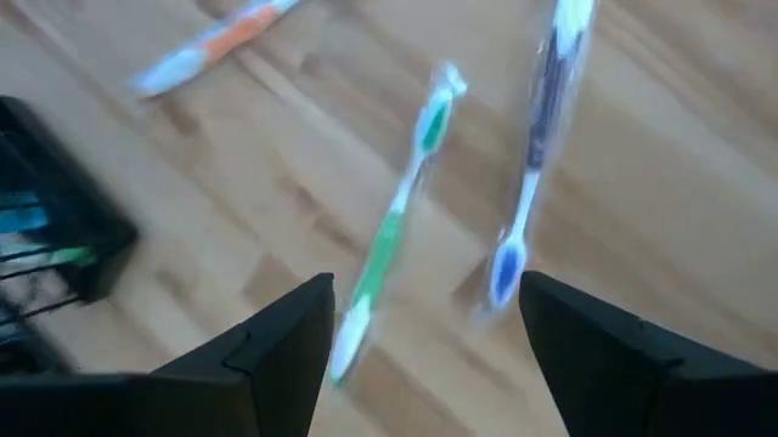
Q: Rotate the picture so its left edge becomes the top. Is the blue-and-purple toothbrush at 535,146 now above or below the green toothbrush at 392,237?
A) above
B) below
A: B
Q: Seen from the wrist camera, if the arm fetches the blue-and-purple toothbrush at 535,146 and brings it back to the gripper's starting point, is the trip back a move to the left?
A) yes
B) no
A: A
Q: Zoomed in at the bottom of this image and scrolling up, which of the green toothbrush at 392,237 or the blue-and-purple toothbrush at 535,146 comes into view first?
A) the blue-and-purple toothbrush
B) the green toothbrush
A: B
Q: Moving your eyes upward from the bottom of the picture, which do you hit first: the blue-and-purple toothbrush at 535,146 or the green toothbrush at 392,237?
A) the green toothbrush
B) the blue-and-purple toothbrush
A: A
